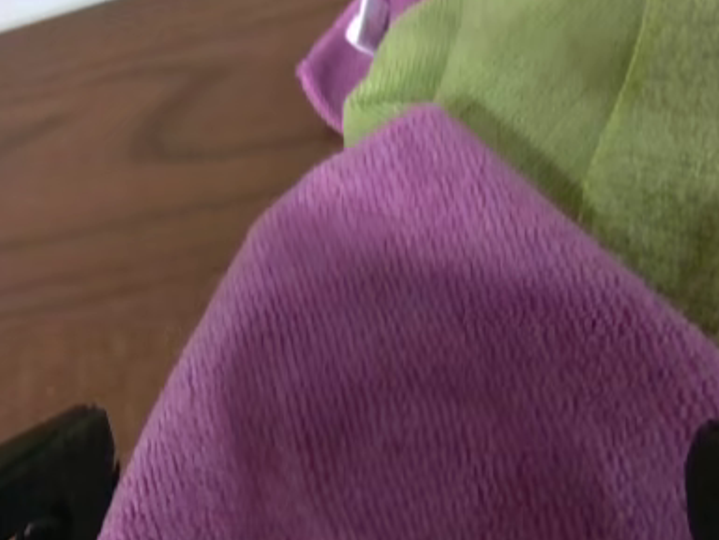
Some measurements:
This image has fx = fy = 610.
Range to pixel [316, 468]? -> 0.119 meters.
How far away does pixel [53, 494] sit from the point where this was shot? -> 0.082 meters.
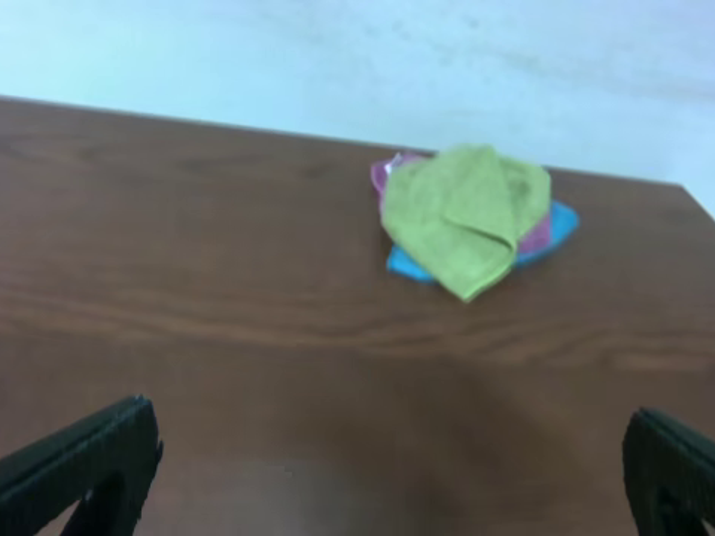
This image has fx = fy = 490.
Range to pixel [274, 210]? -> 0.504 meters.
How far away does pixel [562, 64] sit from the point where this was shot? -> 0.601 meters.
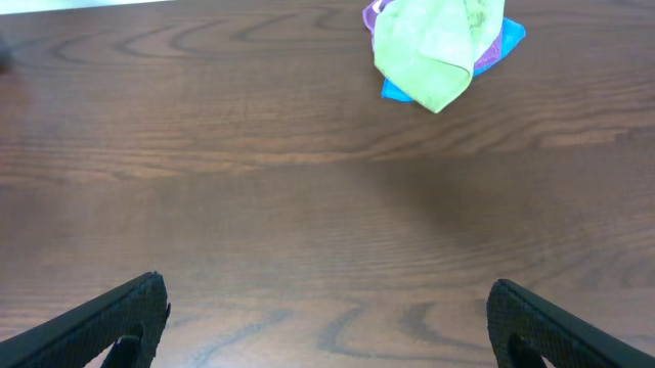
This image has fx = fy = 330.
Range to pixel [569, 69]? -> 0.477 meters.
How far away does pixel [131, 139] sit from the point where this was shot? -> 0.467 meters.
